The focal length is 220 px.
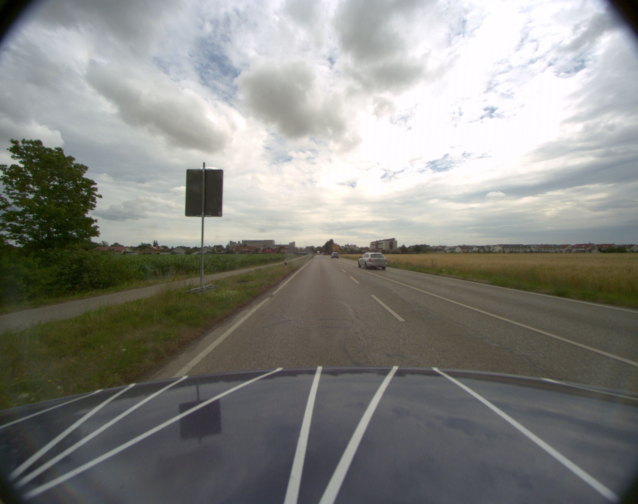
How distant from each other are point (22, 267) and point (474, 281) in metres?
18.7

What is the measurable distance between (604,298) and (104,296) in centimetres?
1776

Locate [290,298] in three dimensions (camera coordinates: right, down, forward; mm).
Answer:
(-1083, 1617, 8264)

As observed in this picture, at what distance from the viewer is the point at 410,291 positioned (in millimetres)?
9101

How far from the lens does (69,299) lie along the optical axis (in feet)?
28.7

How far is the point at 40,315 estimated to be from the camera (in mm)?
6445

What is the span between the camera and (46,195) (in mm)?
9517

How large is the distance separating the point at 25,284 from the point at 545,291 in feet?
60.9

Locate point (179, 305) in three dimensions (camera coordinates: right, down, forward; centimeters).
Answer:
(-376, 136, 600)

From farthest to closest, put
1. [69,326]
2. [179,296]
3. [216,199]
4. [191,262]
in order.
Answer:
1. [191,262]
2. [216,199]
3. [179,296]
4. [69,326]

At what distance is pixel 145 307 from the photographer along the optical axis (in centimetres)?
582

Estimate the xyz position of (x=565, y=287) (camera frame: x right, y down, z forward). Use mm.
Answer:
(9273, 1235, 8489)

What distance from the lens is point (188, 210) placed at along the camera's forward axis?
24.3 ft

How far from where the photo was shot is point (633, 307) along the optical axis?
598 centimetres

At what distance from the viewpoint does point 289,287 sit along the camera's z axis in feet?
35.7

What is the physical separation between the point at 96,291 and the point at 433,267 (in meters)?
18.9

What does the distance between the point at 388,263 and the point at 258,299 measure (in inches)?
483

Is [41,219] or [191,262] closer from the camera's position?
[41,219]

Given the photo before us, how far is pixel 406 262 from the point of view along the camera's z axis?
2392cm

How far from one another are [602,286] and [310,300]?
973cm

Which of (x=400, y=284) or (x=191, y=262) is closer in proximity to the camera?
(x=400, y=284)

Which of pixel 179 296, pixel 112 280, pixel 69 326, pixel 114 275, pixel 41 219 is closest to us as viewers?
pixel 69 326

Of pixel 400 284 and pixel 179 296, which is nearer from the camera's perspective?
pixel 179 296
